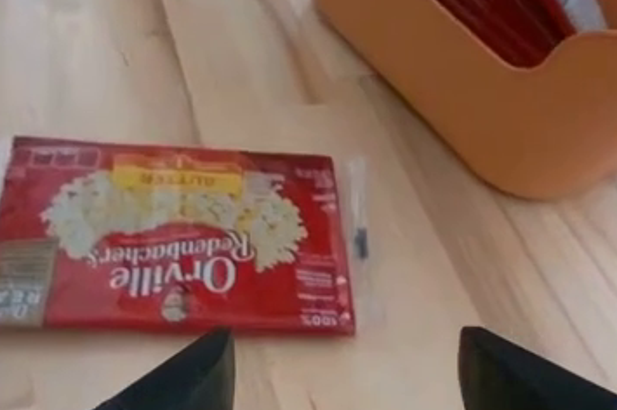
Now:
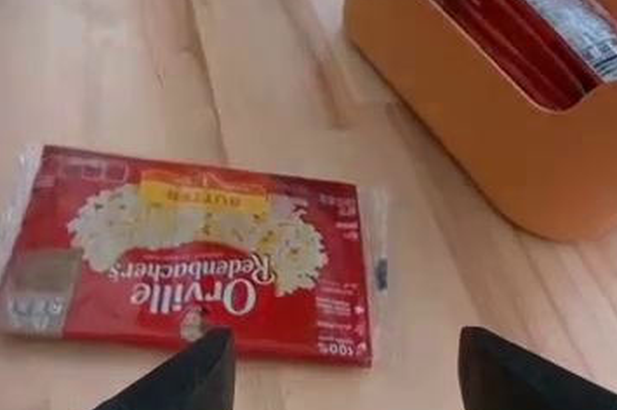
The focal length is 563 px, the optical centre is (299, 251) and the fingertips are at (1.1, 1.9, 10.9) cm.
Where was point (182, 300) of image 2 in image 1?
[162, 282]
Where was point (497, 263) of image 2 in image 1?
[478, 226]
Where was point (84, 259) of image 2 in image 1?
[60, 247]
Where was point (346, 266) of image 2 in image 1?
[326, 238]
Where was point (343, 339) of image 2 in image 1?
[326, 310]
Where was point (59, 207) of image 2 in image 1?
[33, 197]
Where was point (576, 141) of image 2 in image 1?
[546, 98]
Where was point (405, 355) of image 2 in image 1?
[389, 322]
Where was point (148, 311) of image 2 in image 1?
[128, 295]
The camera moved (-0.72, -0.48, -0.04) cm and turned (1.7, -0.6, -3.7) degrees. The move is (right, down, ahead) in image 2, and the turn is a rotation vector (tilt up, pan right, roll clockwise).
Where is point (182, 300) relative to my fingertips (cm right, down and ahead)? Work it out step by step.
In image 1: (162, 282)
Lens distortion: small
Corrected for the turn = (162, 282) rotated by (-1.7, 0.6, 3.7) degrees = (166, 290)
Parallax in x = 166 - 182 = -16 px
Pixels from centre = 166 - 299 = -133 px
Depth = (focal length * move right - pixels from centre * move ahead) / parallax = (563 * (-0.72) - (-133) * (-0.04)) / (-16) = (-405.36 - 5.32) / (-16) = -410.68 / (-16) = 25.7 cm
Right of the camera = (x - centre x) * depth / focal length = (182 - 299) * 25.7 / 563 = -5.3 cm
Down from the camera = (y - centre y) * depth / focal length = (300 - 251) * 25.7 / 563 = 2.2 cm
Offset = (right, down, depth) - fingertips = (-5.3, 2.2, 25.7) - (1.1, 1.9, 10.9) = (-6.4, 0.3, 14.8) cm
Is that point where the fingertips would close? no
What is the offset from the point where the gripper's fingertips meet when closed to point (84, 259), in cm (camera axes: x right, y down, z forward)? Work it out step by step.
In image 1: (60, 247)
Lens distortion: small
Corrected for the turn = (60, 247) rotated by (-1.7, 0.6, 3.7) degrees = (67, 249)
Parallax in x = 67 - 84 = -17 px
Pixels from centre = 67 - 299 = -232 px
Depth = (focal length * move right - pixels from centre * move ahead) / parallax = (563 * (-0.72) - (-232) * (-0.04)) / (-17) = (-405.36 - 9.28) / (-17) = -414.64 / (-17) = 24.4 cm
Right of the camera = (x - centre x) * depth / focal length = (84 - 299) * 24.4 / 563 = -9.3 cm
Down from the camera = (y - centre y) * depth / focal length = (259 - 251) * 24.4 / 563 = 0.3 cm
Offset = (right, down, depth) - fingertips = (-9.3, 0.3, 24.4) - (1.1, 1.9, 10.9) = (-10.4, -1.6, 13.5) cm
Is that point where the fingertips would close? no
